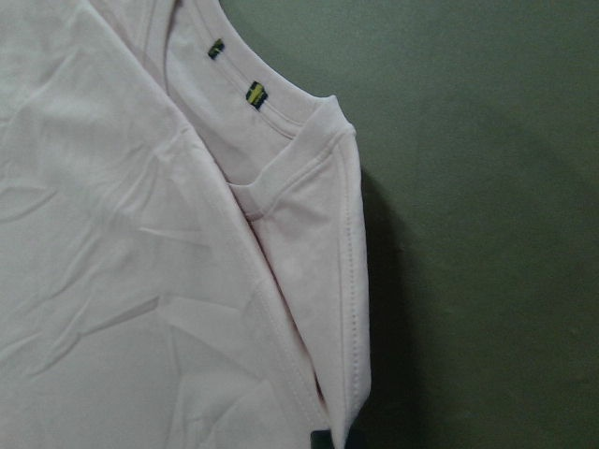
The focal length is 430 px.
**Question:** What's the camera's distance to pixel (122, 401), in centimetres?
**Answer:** 29.5 centimetres.

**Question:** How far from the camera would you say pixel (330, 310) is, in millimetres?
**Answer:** 187 millimetres.

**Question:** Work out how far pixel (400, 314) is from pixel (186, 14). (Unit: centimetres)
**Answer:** 23.6 centimetres.

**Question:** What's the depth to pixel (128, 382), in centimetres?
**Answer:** 29.4 centimetres.

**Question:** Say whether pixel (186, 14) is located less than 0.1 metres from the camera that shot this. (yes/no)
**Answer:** No.

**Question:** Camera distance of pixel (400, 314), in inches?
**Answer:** 9.4 inches.

